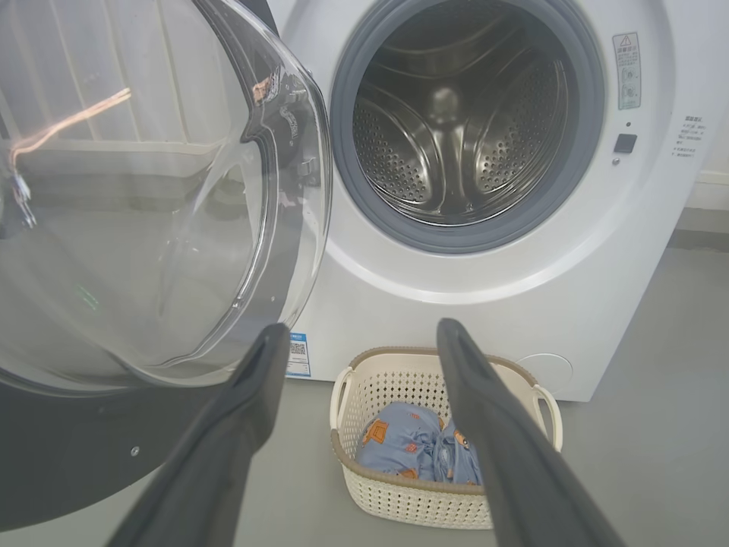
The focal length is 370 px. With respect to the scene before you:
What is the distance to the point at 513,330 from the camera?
0.586 m

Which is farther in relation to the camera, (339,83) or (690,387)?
(690,387)

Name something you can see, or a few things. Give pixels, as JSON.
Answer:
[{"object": "door", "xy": [93, 191]}]

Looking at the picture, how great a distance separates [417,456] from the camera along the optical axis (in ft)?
1.739

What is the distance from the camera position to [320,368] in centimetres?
68.8

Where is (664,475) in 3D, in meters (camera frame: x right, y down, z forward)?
(0.452, 0.307, 0.554)

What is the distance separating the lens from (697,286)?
1.004 metres

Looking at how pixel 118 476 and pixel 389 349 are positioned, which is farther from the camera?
pixel 389 349

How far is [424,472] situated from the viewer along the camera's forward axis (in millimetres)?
519

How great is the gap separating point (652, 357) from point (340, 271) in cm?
68.9

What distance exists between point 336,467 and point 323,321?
0.221 metres

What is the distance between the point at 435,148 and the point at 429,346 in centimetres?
38.3

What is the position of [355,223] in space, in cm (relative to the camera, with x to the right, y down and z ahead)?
(-1.3, -7.1, 54.2)

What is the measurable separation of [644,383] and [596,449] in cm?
21.5

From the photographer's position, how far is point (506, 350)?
60.8 cm

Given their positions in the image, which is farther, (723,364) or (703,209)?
(703,209)

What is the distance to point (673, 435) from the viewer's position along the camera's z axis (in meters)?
0.614

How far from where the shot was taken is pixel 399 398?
64.2 centimetres
